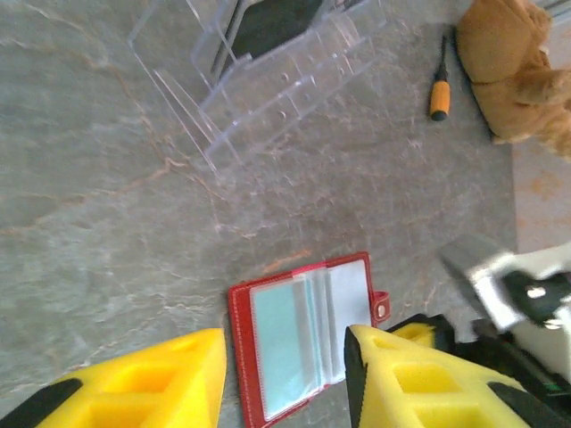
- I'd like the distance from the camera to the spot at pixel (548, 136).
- 544 mm
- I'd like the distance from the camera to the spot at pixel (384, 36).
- 402 mm
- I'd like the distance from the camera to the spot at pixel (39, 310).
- 173 mm
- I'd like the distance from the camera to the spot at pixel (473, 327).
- 231 mm
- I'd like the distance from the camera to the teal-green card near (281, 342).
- 258 mm
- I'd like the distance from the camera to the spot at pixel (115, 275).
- 197 mm
